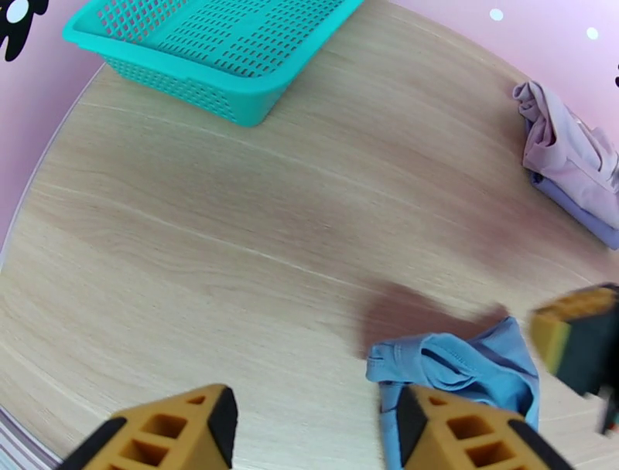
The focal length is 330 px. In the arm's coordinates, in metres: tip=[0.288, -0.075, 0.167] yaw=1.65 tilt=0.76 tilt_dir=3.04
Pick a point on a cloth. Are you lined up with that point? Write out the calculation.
Cloth: at (488, 369)
Where the gripper would land if lowered vertically: (280, 356)
Gap right in the picture ≈ 0.162 m
Gap up in the picture ≈ -0.020 m
Picture right, in the arm's axes = (cos(yaw), sin(yaw)) = (cos(1.65), sin(1.65)) = (-0.079, 0.997)
Picture up, in the arm's axes = (-sin(yaw), cos(yaw)) = (-0.997, -0.079)
Move = gap right * picture right + gap up * picture up = 0.162 * (-0.079, 0.997) + (-0.020) * (-0.997, -0.079) = (0.007, 0.163) m
Goal = tip + move = (0.288, -0.075) + (0.007, 0.163) = (0.295, 0.088) m
Distance to move = sqrt(0.007^2 + 0.163^2) = 0.163 m
Lined up (within 0.02 m)? 0.163 >= 0.02, so no
